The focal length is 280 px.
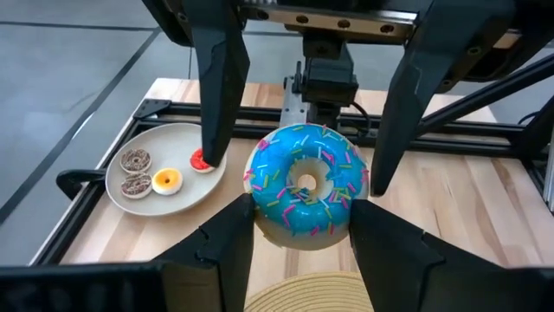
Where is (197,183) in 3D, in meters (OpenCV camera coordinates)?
(-0.136, 0.041, 0.467)

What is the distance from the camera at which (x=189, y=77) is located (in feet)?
7.215

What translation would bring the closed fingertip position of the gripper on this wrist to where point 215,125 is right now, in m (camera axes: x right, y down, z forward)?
(-0.037, -0.033, 0.010)

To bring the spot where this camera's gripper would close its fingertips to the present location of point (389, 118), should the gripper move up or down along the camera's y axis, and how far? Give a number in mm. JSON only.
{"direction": "up", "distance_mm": 35}

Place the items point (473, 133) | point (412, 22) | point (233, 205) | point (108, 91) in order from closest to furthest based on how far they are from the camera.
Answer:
point (233, 205) → point (412, 22) → point (473, 133) → point (108, 91)

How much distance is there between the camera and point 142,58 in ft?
7.882

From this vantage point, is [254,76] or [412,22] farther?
[254,76]

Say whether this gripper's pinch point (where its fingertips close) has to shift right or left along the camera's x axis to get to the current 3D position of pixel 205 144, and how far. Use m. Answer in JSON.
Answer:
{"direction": "left", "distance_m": 0.042}

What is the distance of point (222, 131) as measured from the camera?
0.124 metres

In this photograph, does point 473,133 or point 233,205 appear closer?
point 233,205

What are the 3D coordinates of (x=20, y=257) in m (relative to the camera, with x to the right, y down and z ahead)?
(-1.172, 0.448, 1.257)

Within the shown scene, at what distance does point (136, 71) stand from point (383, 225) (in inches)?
102.45

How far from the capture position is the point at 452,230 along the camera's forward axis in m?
0.415

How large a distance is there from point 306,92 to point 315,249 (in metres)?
0.368

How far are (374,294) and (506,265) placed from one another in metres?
0.424

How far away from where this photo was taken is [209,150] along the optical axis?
0.121m

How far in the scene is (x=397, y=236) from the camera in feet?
0.236

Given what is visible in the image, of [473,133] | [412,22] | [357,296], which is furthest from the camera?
[473,133]

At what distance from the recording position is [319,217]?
98mm

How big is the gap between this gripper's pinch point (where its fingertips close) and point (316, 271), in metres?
0.303

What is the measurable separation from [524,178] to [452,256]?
0.562 meters

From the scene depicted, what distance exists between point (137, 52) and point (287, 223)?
2855mm

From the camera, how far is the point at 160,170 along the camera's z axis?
1.534ft

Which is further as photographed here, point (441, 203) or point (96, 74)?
point (96, 74)

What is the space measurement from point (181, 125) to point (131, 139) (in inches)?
4.02

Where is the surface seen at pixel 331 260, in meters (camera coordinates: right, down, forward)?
(0.072, 0.141, 0.389)

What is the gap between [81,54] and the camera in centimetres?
245.4
